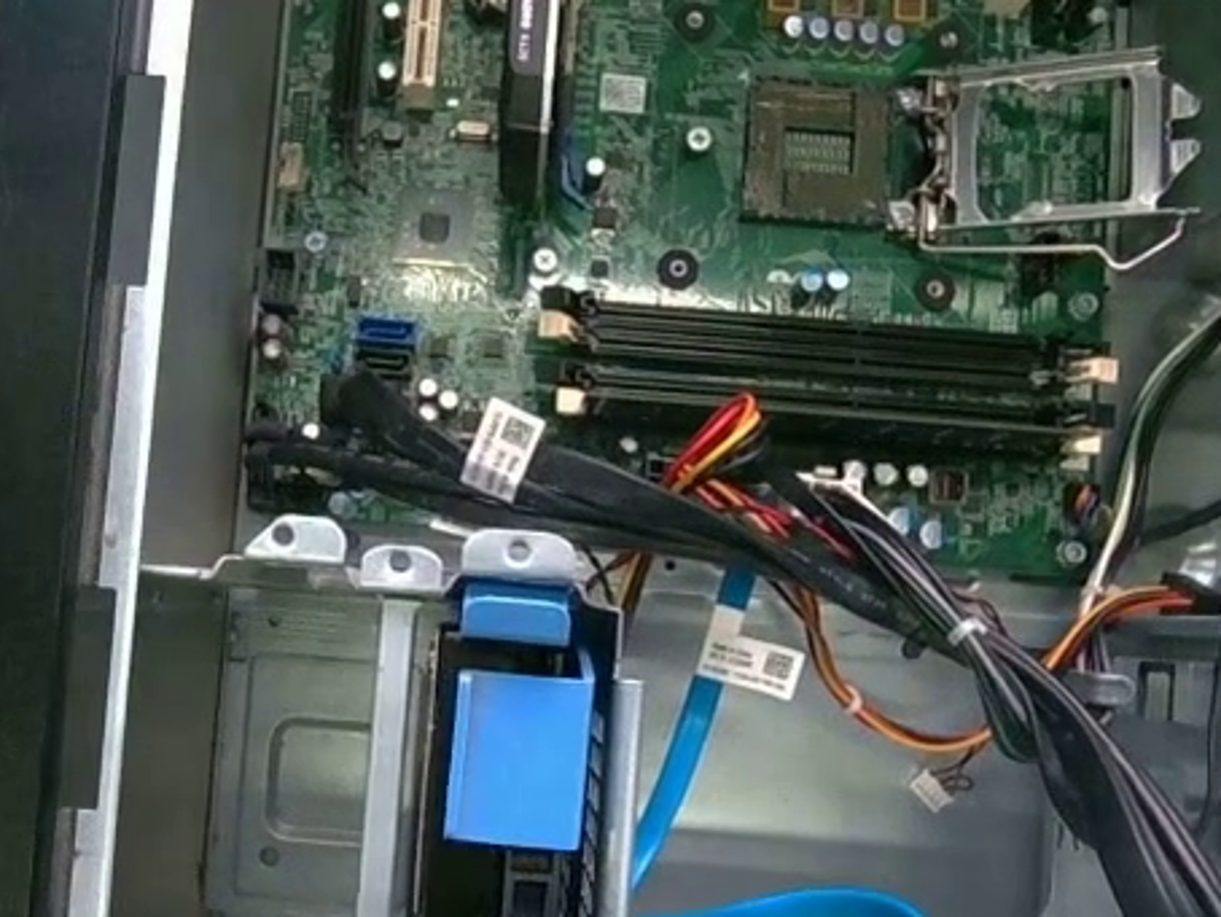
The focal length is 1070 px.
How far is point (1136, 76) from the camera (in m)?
0.289
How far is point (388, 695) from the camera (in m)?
0.168
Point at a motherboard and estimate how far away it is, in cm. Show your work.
Location: (759, 203)
Endpoints: (273, 184), (1102, 242)
Span in the image = √((1102 − 273)² + (242 − 184)²) = 831 px
True span ≈ 23.8 cm
Depth = focal length × true span / span in the image = 1070 × 23.8 / 831 = 30.6 cm
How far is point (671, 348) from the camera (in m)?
0.300
